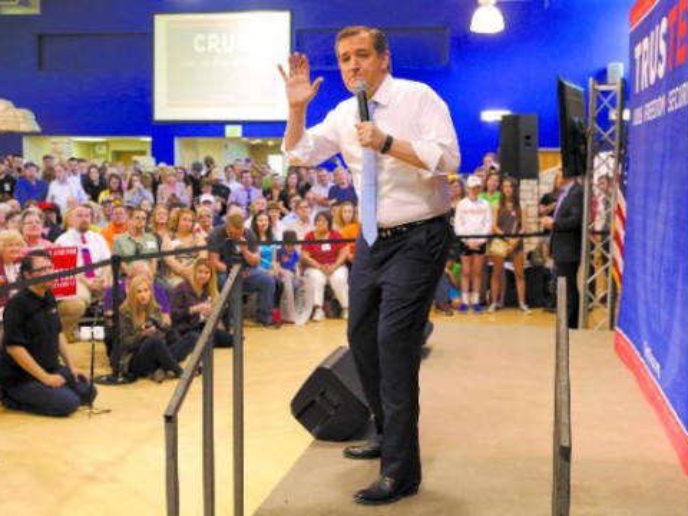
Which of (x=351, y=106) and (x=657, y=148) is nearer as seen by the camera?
(x=351, y=106)

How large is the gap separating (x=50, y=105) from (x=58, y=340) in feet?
44.0

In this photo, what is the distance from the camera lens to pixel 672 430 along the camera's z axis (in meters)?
4.24

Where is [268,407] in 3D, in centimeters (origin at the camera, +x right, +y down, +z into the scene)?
(-48, 95, 622)

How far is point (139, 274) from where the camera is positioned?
733 centimetres

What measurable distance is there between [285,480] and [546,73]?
13.8 m

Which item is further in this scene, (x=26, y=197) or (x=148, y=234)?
(x=26, y=197)

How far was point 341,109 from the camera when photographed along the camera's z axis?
3.58 meters

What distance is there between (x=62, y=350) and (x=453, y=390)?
2544mm

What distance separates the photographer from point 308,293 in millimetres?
9697

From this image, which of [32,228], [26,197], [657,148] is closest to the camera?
[657,148]

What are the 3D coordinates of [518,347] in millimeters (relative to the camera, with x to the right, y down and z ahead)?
(1203, 619, 6862)

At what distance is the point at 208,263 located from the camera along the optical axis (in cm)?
799

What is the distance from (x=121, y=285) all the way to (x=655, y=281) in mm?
4562

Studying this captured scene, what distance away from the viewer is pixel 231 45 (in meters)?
14.1

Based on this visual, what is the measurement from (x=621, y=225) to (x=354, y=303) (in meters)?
5.06

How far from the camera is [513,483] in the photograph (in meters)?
3.75

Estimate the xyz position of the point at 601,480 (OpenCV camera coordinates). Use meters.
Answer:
(0.99, 0.86, 3.82)

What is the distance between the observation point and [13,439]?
5.46 m

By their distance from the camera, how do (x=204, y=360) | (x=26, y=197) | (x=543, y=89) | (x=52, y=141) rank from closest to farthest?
(x=204, y=360) < (x=26, y=197) < (x=543, y=89) < (x=52, y=141)

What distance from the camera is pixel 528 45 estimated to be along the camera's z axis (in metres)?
16.7

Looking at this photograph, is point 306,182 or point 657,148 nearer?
point 657,148

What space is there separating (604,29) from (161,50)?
725 cm
